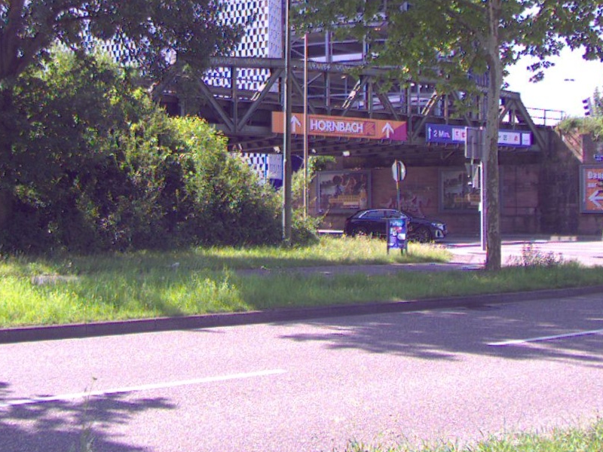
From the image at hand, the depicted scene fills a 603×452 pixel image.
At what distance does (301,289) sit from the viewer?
12180 mm

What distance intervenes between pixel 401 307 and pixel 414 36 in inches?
396

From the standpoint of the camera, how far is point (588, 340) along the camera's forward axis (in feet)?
30.3

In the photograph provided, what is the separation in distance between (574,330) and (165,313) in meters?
5.20

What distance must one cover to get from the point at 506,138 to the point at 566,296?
1370 inches

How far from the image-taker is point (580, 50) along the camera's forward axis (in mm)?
19805

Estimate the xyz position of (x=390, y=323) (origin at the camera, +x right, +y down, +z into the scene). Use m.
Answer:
(1.14, 1.26, 10.45)

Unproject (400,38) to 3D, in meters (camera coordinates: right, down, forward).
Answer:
(2.49, -4.69, 19.80)

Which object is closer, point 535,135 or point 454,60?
point 454,60

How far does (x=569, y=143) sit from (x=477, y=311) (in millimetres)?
40267

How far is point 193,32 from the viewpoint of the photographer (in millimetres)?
20357

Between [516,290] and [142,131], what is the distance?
15.4 m

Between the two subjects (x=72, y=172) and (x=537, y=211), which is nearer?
(x=72, y=172)

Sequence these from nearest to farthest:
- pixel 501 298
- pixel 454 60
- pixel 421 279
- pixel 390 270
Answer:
1. pixel 501 298
2. pixel 421 279
3. pixel 390 270
4. pixel 454 60

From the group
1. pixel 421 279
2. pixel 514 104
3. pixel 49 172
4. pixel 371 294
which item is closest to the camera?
pixel 371 294

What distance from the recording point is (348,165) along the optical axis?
5280 cm

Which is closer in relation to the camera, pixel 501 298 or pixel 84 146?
pixel 501 298

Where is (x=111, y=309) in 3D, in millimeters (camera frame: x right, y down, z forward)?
(-2541, 1086, 9721)

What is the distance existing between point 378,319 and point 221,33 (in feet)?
36.9

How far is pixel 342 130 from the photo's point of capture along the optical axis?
3972 centimetres

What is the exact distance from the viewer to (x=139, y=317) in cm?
978

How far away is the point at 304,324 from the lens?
10.2 meters

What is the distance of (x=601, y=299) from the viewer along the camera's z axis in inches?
544
